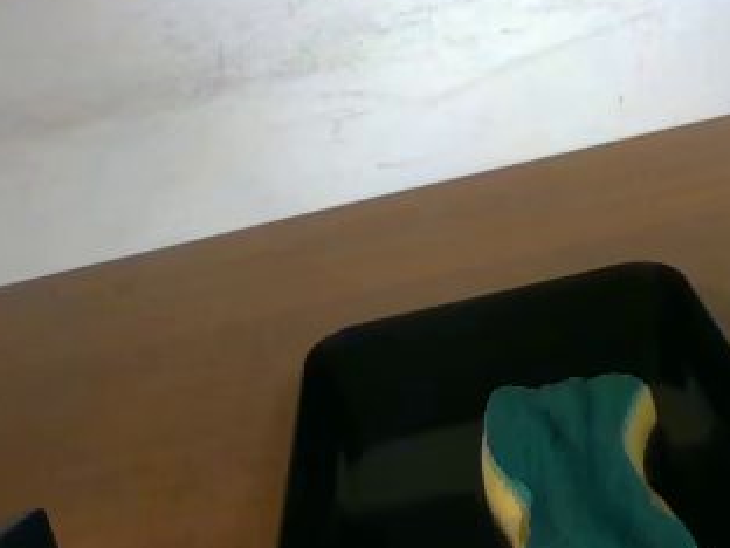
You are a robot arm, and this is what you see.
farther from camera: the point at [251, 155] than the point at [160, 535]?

yes

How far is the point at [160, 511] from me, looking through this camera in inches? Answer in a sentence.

In this image, the depth of the point at [160, 511] is roughly 14.9 inches.

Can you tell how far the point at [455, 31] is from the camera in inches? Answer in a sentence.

From the lens, the point at [455, 31] is about 22.3 inches away.

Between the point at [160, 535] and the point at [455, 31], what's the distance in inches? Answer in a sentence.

Between the point at [160, 535] and the point at [455, 31], the distance is 15.7 inches.

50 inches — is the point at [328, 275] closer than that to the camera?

yes

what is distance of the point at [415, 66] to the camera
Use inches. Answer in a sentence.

As far as I can tell, the point at [415, 66] is 22.9 inches from the camera.

